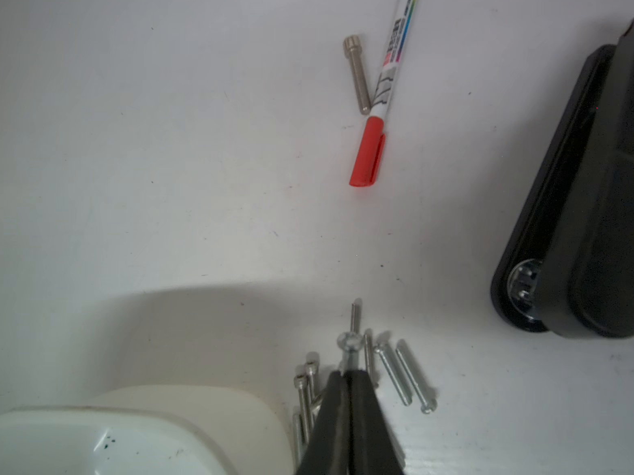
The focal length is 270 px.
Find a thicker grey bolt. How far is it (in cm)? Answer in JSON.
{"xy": [356, 73], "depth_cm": 18.1}
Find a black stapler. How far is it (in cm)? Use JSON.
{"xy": [626, 199], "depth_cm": 10.0}
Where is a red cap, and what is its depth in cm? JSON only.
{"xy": [369, 153], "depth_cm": 16.7}
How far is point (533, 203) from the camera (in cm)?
14.7
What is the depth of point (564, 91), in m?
0.158
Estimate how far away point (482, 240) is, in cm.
15.6
